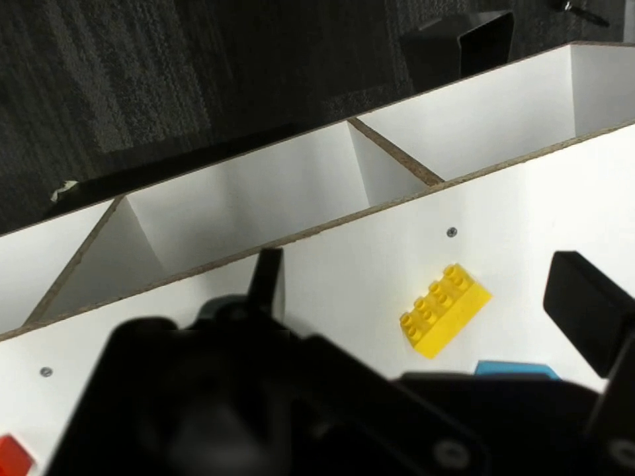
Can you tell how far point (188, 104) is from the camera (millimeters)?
I'd estimate 1151 mm.
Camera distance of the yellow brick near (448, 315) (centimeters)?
About 39.0 cm from the camera.
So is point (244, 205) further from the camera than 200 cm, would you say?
no
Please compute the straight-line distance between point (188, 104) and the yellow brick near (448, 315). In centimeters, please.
That's roughly 94.4 cm.
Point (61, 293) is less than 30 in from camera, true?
yes
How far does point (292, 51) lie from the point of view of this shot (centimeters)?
114.0 cm, roughly.
